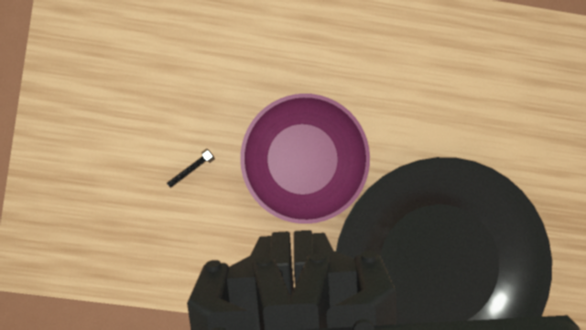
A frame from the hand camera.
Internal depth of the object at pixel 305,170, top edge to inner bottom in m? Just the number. 0.03
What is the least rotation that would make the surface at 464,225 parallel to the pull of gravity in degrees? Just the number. 90
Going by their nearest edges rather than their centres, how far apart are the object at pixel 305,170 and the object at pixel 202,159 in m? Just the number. 0.03
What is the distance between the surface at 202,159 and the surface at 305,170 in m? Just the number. 0.08
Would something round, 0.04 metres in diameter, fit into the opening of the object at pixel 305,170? yes
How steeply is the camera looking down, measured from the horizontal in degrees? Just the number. 86
